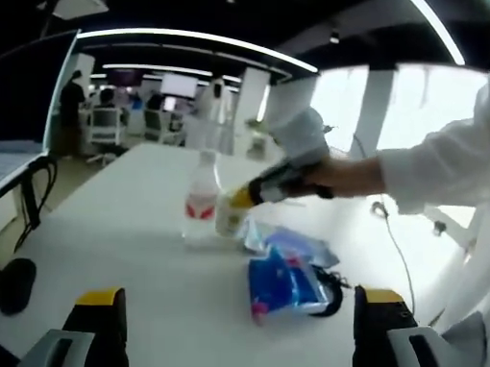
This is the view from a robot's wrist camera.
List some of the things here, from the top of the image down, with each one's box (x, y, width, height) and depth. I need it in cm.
1. computer monitor: [162, 96, 15, 15]; 304.2 cm
2. white office chair: [86, 108, 39, 58]; 225.5 cm
3. white office chair: [144, 110, 40, 36]; 249.6 cm
4. clear plastic bottle: [183, 150, 38, 97]; 33.0 cm
5. blue plastic pouch: [249, 247, 79, 75]; 29.0 cm

